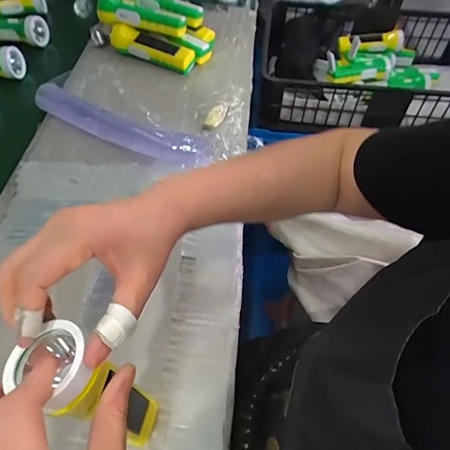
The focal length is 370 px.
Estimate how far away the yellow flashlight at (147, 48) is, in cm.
68.5
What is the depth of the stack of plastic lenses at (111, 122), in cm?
56.1
